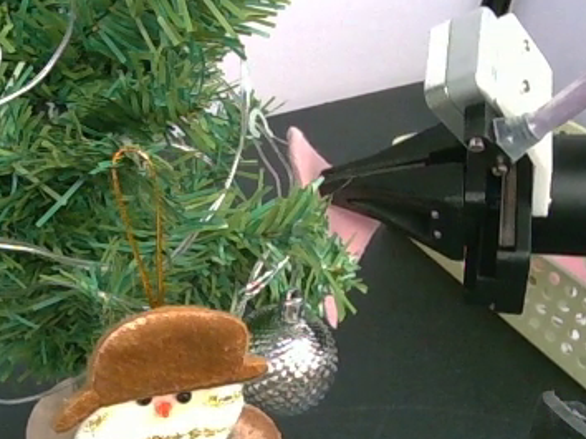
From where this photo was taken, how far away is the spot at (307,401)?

26.6 cm.

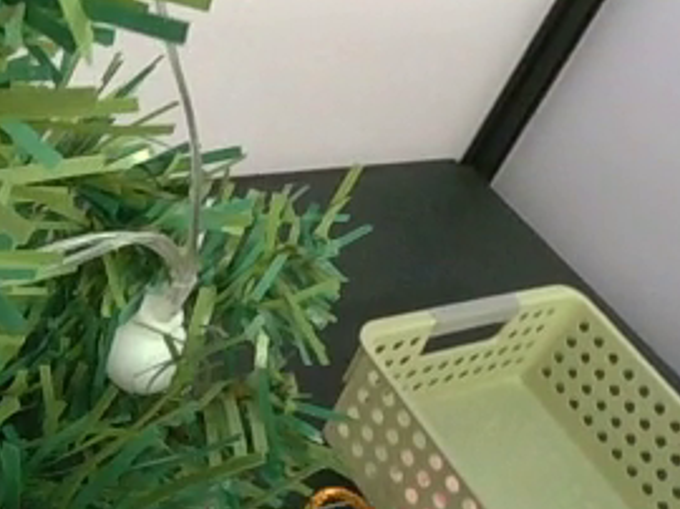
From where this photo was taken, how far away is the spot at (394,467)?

55.3 cm.

